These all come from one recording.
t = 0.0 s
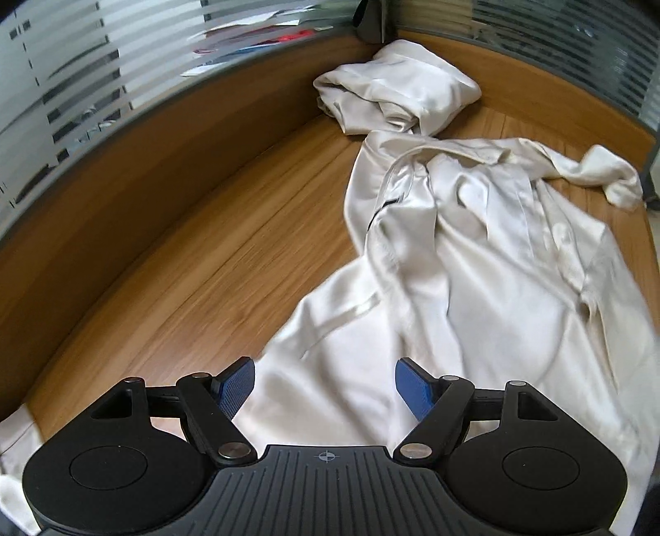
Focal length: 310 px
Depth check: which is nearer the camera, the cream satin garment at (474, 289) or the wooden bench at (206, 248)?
the cream satin garment
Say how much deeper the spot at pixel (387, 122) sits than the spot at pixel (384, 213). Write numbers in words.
eight centimetres
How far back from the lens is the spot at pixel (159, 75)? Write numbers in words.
twenty-one centimetres
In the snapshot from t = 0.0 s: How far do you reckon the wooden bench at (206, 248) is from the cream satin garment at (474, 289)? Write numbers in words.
twenty-four centimetres
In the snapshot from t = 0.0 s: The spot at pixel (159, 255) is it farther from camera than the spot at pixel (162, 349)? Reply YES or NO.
YES
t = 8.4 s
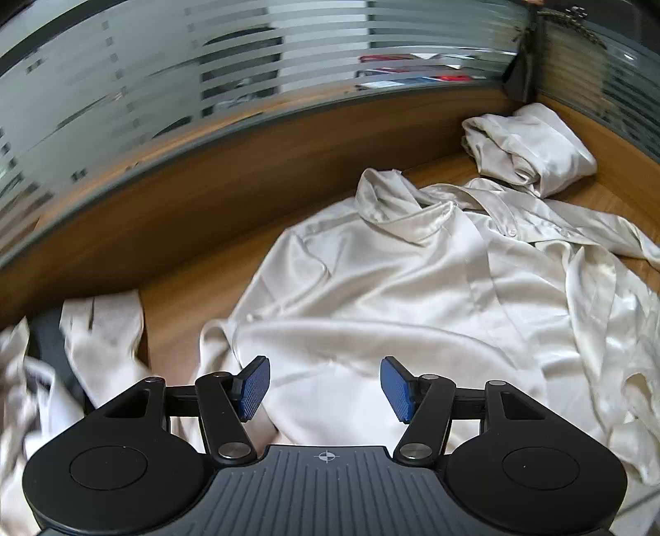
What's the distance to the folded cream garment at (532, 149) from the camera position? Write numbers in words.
thirty-five centimetres
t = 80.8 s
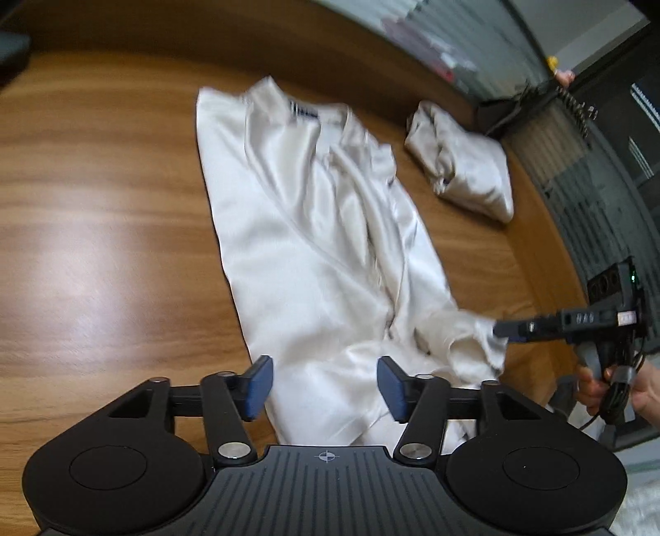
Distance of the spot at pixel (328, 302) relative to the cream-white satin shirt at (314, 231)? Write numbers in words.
five centimetres
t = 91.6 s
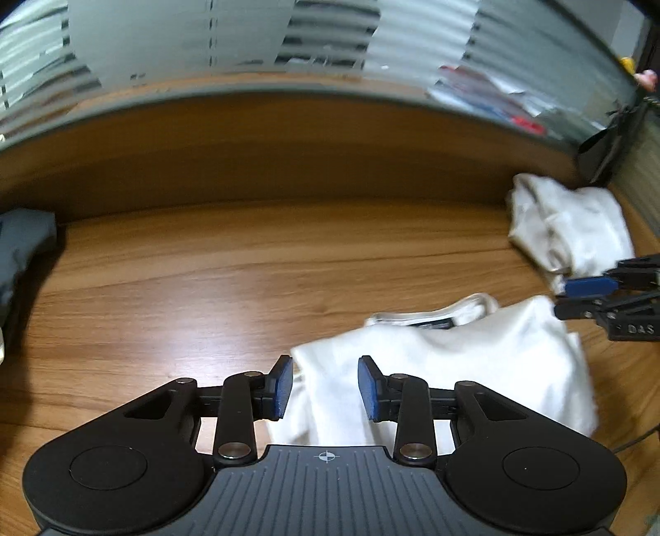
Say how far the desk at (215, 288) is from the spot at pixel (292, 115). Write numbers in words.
eighteen centimetres
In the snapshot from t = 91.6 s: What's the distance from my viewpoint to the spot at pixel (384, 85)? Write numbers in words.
twenty-six centimetres
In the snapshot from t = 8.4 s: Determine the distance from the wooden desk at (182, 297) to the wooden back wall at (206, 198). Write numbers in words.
twelve centimetres
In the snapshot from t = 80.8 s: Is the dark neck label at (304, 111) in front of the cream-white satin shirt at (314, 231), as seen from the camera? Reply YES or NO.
NO
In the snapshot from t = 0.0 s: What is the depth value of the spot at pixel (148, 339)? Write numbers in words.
twenty-three centimetres
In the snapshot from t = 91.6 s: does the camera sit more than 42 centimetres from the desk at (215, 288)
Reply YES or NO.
NO
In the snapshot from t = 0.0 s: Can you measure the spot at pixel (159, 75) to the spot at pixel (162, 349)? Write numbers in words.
twenty-five centimetres
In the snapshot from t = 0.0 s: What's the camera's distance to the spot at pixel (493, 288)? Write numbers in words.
twenty-three centimetres
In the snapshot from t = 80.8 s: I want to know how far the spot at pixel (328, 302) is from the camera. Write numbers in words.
twenty-three centimetres
